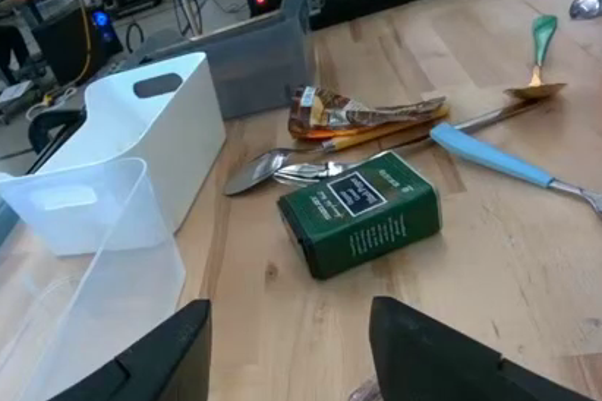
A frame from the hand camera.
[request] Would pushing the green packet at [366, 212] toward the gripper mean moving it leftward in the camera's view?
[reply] yes
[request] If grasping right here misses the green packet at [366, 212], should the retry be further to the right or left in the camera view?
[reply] right
